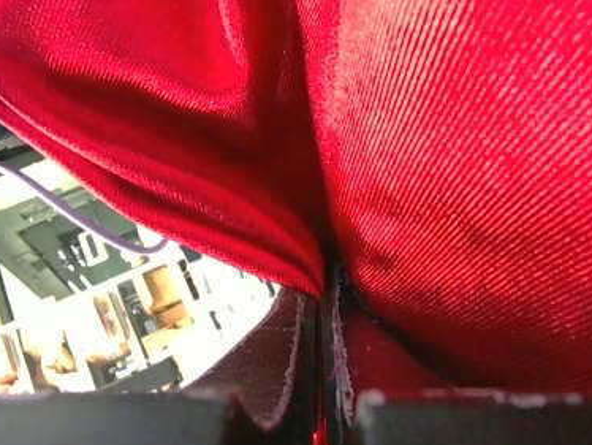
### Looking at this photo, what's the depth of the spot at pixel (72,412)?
I'd estimate 3.5 centimeters.

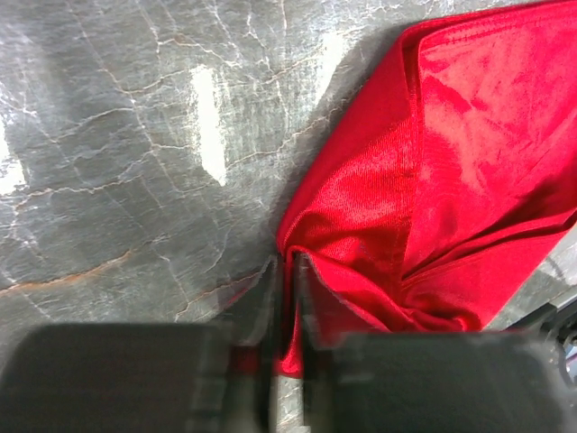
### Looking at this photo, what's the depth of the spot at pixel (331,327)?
I'd estimate 7.5 centimeters.

